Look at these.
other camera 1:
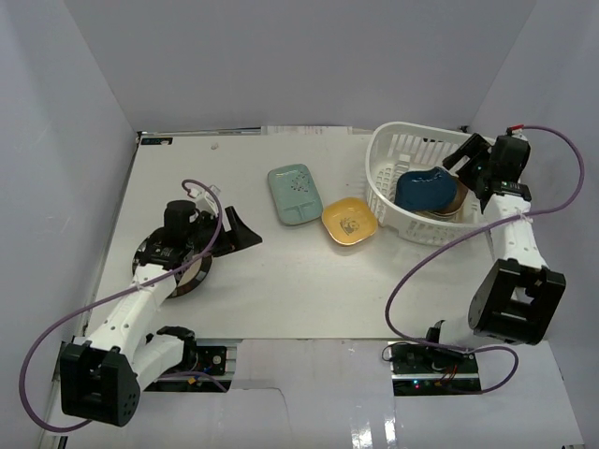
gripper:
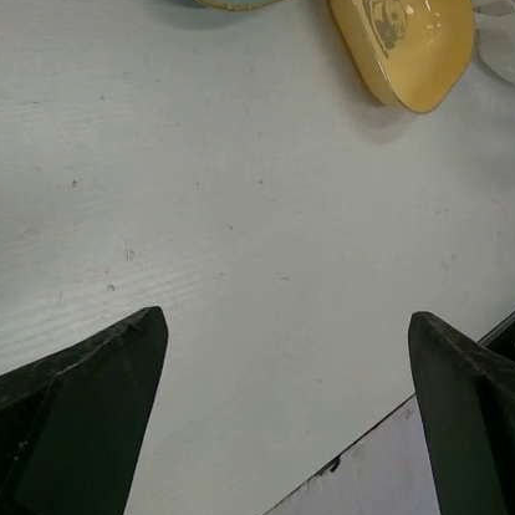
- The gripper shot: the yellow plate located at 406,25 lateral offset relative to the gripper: 8.8 cm to the right
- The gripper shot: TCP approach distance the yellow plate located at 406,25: 32.6 cm
